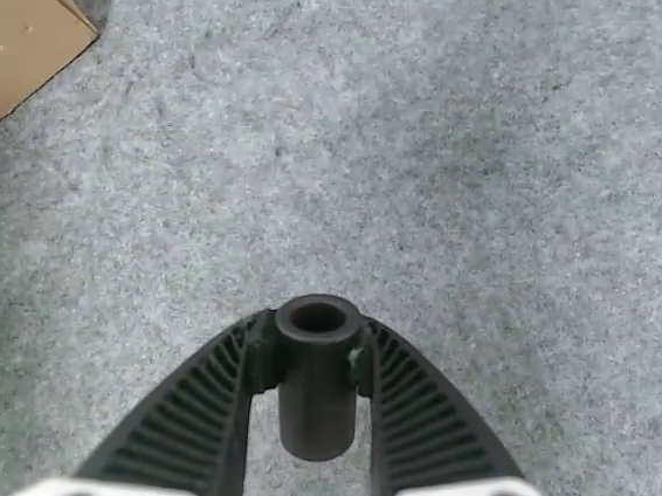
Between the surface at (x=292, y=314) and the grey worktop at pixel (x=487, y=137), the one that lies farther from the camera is the grey worktop at pixel (x=487, y=137).
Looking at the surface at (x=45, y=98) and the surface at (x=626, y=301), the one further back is the surface at (x=45, y=98).
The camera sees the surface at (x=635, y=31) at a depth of 262 millimetres.
